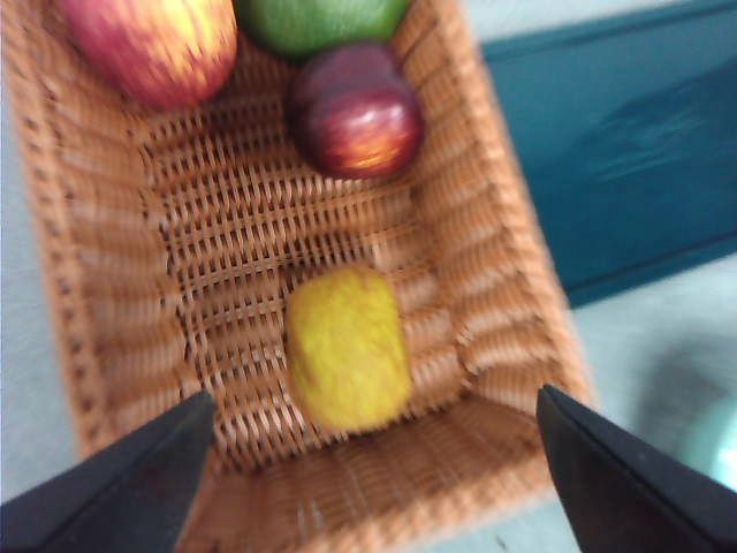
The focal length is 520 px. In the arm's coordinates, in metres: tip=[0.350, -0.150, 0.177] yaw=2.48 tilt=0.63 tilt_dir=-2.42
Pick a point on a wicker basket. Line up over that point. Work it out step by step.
Wicker basket: at (461, 288)
Where the gripper would land: (350, 408)
Gap right in the image ≈ 0.056 m
Gap up in the image ≈ 0.058 m
Image right, in the arm's axes = (cos(yaw), sin(yaw)) = (cos(2.48), sin(2.48)) = (-0.789, 0.614)
Image up, in the arm's axes = (-sin(yaw), cos(yaw)) = (-0.614, -0.789)
Move = gap right × image right + gap up × image up = 0.056 × (-0.789, 0.614) + 0.058 × (-0.614, -0.789) = (-0.080, -0.011) m
Target = tip + move = (0.350, -0.150) + (-0.080, -0.011) = (0.270, -0.161) m
Distance to move = √((-0.080)² + (-0.011)²) = 0.081 m
Lined up before moving (within 0.02 m)? 0.081 ≥ 0.02, so no
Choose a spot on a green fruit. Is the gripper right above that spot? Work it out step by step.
Green fruit: at (317, 17)
Where the gripper would land: (350, 408)
Gap right in the image ≈ -0.018 m
Gap up in the image ≈ 0.175 m
Image right, in the arm's axes = (cos(yaw), sin(yaw)) = (cos(2.48), sin(2.48)) = (-0.789, 0.614)
Image up, in the arm's axes = (-sin(yaw), cos(yaw)) = (-0.614, -0.789)
Move = gap right × image right + gap up × image up = -0.018 × (-0.789, 0.614) + 0.175 × (-0.614, -0.789) = (-0.093, -0.149) m
Target = tip + move = (0.350, -0.150) + (-0.093, -0.149) = (0.257, -0.299) m
Distance to move = √((-0.093)² + (-0.149)²) = 0.176 m
Lined up (within 0.02 m)? 0.176 ≥ 0.02, so no
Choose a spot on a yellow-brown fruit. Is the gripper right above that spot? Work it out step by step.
Yellow-brown fruit: at (346, 346)
Where the gripper would land: (350, 408)
Gap right in the image ≈ -0.003 m
Gap up in the image ≈ 0.025 m
Image right, in the arm's axes = (cos(yaw), sin(yaw)) = (cos(2.48), sin(2.48)) = (-0.789, 0.614)
Image up, in the arm's axes = (-sin(yaw), cos(yaw)) = (-0.614, -0.789)
Move = gap right × image right + gap up × image up = -0.003 × (-0.789, 0.614) + 0.025 × (-0.614, -0.789) = (-0.013, -0.022) m
Target = tip + move = (0.350, -0.150) + (-0.013, -0.022) = (0.337, -0.172) m
Distance to move = √((-0.013)² + (-0.022)²) = 0.026 m
Lined up (within 0.02 m)? 0.026 ≥ 0.02, so no
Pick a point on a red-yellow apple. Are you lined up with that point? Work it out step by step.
Red-yellow apple: at (150, 40)
Where the gripper would land: (350, 408)
Gap right in the image ≈ -0.084 m
Gap up in the image ≈ 0.145 m
Image right, in the arm's axes = (cos(yaw), sin(yaw)) = (cos(2.48), sin(2.48)) = (-0.789, 0.614)
Image up, in the arm's axes = (-sin(yaw), cos(yaw)) = (-0.614, -0.789)
Move = gap right × image right + gap up × image up = -0.084 × (-0.789, 0.614) + 0.145 × (-0.614, -0.789) = (-0.023, -0.166) m
Target = tip + move = (0.350, -0.150) + (-0.023, -0.166) = (0.327, -0.316) m
Distance to move = √((-0.023)² + (-0.166)²) = 0.168 m
Lined up (within 0.02 m)? 0.168 ≥ 0.02, so no
